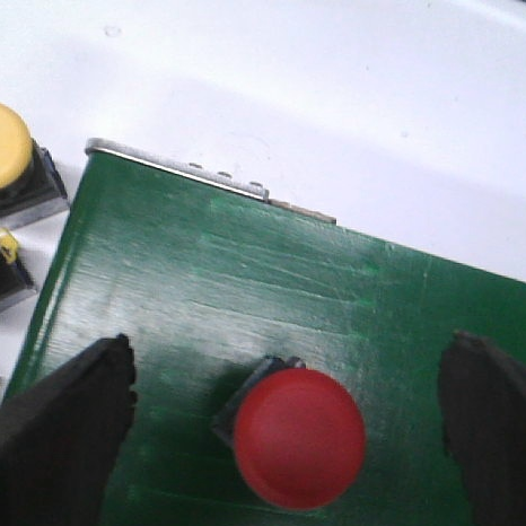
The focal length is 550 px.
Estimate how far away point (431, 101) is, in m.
0.35
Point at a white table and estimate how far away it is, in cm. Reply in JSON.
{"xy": [378, 102], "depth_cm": 34.2}
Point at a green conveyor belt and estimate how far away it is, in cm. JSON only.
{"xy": [266, 294], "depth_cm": 23.8}
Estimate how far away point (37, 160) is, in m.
0.26
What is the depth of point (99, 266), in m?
0.23
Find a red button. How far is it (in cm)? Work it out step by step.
Position in the image: (299, 438)
Edge pixels: (247, 483), (343, 387)
Apparent size = √((343 − 247)² + (483 − 387)²) = 136 px
Real size ≈ 3.9 cm
Depth = focal length × real size / apparent size = 550 × 3.9 / 136 = 15.8 cm
